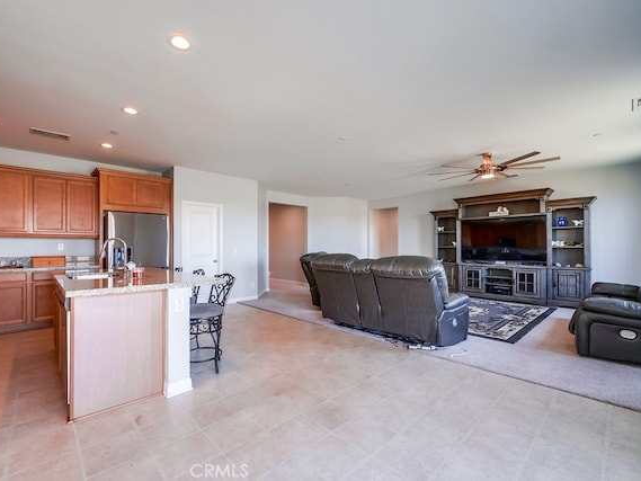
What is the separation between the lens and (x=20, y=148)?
4450 millimetres

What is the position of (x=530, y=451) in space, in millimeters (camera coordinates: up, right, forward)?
(-1284, 1272, 1930)

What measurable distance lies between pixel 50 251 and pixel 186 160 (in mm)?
2615

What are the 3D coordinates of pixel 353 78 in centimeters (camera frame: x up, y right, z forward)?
(143, 28, 274)

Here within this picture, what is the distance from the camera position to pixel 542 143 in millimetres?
4647

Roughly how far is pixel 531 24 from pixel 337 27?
50.7 inches

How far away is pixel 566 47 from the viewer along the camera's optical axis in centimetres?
237

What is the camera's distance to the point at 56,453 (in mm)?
1789

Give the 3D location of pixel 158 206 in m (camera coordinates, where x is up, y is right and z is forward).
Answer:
(0.60, -2.87, 5.32)

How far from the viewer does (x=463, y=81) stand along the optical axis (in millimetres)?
2822

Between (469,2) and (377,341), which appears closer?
(469,2)

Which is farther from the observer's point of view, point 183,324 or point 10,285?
point 10,285

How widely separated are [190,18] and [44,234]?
172 inches

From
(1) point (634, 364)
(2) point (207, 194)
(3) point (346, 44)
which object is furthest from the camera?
(2) point (207, 194)

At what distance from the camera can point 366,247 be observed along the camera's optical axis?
32.6 ft

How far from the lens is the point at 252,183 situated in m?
6.80

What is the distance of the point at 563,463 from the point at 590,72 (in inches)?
118

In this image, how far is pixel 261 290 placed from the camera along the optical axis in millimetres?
7455

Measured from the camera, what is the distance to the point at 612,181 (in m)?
6.07

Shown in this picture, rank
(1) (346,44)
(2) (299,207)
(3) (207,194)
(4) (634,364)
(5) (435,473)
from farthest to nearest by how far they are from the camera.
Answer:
(2) (299,207), (3) (207,194), (4) (634,364), (1) (346,44), (5) (435,473)

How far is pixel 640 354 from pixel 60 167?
8.02 metres

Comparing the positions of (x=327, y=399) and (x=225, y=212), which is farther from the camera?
(x=225, y=212)

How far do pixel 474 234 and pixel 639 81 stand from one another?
4925 millimetres
